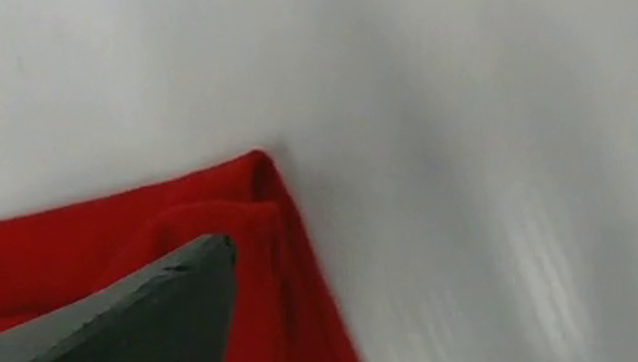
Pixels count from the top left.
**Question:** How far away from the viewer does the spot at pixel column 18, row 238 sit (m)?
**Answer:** 0.205

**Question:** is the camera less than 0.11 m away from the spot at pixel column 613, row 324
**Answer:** no

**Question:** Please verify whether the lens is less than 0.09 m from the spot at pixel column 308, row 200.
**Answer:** no

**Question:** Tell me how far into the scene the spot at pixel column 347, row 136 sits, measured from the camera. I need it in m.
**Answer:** 0.195

